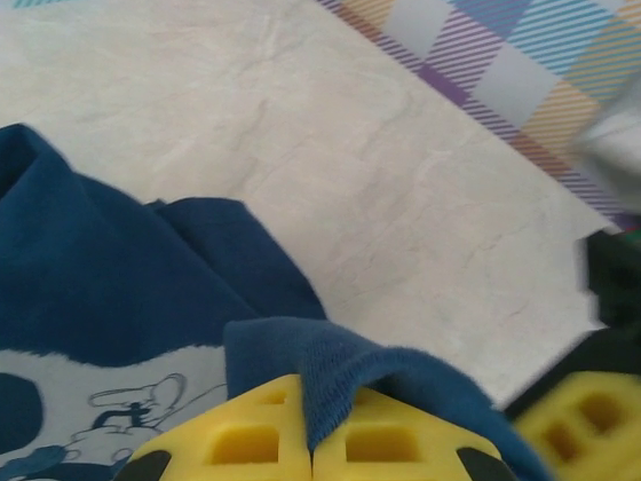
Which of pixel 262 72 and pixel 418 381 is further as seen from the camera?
pixel 262 72

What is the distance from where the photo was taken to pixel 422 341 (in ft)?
1.23

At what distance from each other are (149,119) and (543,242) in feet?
1.42

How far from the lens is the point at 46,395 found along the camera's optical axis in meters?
0.25

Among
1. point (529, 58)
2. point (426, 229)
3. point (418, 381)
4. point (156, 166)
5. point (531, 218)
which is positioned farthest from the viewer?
point (529, 58)

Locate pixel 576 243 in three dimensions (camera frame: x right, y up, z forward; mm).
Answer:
(288, -3, 511)

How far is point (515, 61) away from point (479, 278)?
0.35m

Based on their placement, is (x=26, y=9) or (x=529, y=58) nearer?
(x=26, y=9)

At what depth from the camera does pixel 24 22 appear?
1.499 feet

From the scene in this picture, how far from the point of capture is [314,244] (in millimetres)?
400

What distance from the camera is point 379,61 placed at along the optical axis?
62.1 cm

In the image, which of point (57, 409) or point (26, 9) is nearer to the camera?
point (57, 409)

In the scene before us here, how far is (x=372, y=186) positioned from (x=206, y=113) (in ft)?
0.61

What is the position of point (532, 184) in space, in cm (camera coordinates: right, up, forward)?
(25.9, 6.8, 55.2)

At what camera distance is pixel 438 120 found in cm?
57.5

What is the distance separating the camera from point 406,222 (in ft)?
1.48

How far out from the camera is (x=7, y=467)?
223 millimetres

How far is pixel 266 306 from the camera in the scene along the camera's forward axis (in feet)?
1.07

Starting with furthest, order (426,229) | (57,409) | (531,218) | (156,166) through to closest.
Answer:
(531,218) > (426,229) > (156,166) > (57,409)

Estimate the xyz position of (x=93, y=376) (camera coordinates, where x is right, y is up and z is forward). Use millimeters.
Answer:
(-132, -79, 258)

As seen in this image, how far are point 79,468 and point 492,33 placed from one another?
0.66 m

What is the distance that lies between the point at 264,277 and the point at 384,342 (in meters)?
0.11

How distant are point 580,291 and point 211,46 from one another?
493mm
